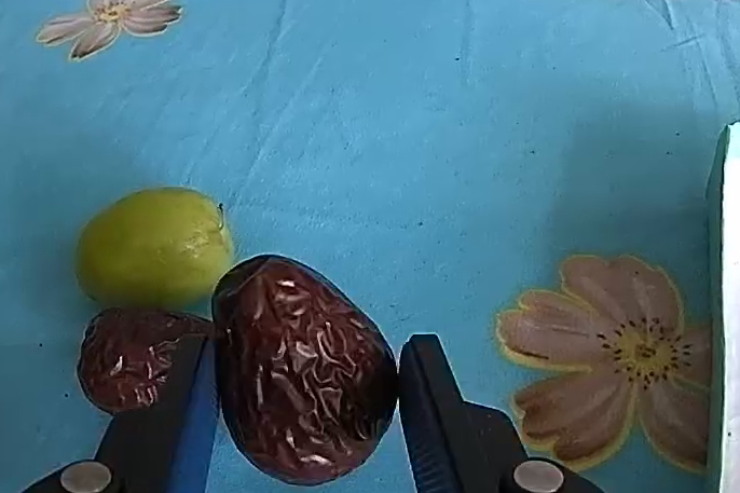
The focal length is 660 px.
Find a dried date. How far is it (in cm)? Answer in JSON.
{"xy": [303, 368], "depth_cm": 11.1}
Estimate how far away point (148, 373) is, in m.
0.159
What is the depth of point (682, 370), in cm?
15.3
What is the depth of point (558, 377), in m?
0.161
